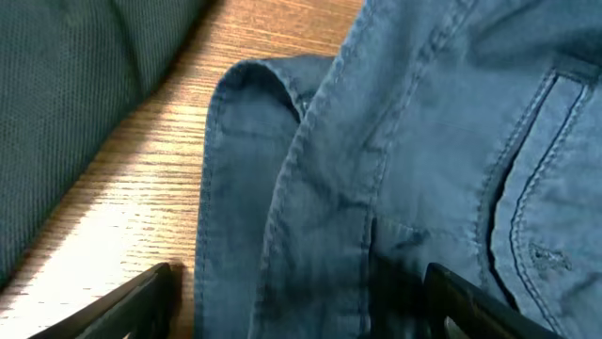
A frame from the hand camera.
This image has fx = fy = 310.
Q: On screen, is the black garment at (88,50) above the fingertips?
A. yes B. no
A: A. yes
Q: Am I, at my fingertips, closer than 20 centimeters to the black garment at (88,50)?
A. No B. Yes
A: B. Yes
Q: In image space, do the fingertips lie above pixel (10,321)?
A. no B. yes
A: B. yes
